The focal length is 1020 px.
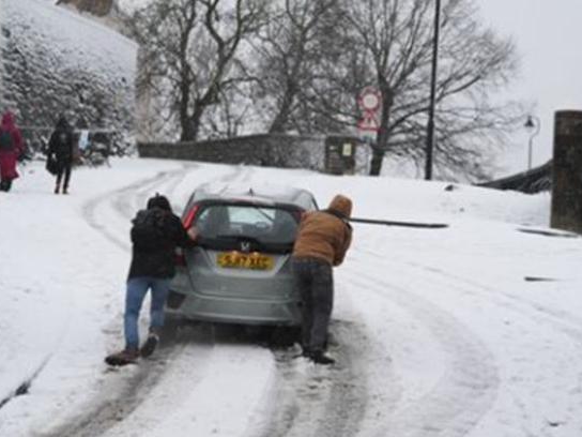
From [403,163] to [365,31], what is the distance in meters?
7.09

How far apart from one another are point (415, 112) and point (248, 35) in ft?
33.3

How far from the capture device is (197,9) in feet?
179

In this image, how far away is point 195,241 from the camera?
31.9 ft

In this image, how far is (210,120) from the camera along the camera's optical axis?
64.8m

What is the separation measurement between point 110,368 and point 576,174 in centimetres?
1666

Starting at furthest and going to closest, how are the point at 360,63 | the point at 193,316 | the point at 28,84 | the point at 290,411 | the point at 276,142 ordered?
the point at 360,63 > the point at 276,142 > the point at 28,84 > the point at 193,316 > the point at 290,411

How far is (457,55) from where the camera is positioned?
2003 inches

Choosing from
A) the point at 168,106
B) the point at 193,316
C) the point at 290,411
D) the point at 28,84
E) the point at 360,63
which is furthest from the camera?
the point at 168,106

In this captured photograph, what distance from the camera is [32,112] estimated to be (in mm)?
32741

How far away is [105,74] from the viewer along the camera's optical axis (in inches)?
1564

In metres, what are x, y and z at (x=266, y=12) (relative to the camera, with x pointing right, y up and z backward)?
(-1.26, 10.77, -53.30)

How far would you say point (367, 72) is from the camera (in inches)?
1954

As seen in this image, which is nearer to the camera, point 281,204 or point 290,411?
point 290,411

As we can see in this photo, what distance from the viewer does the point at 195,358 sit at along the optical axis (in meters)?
9.31

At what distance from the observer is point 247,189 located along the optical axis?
10.8 metres

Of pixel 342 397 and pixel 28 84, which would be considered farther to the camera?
pixel 28 84

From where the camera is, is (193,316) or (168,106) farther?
(168,106)

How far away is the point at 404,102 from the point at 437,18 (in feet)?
65.4

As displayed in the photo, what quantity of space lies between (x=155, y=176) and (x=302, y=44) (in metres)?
22.5

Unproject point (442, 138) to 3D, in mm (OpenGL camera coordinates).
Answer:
(7524, 3964, -50926)

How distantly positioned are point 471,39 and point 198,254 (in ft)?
143

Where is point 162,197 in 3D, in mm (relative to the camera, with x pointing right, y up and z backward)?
(-1205, 195, -9500)
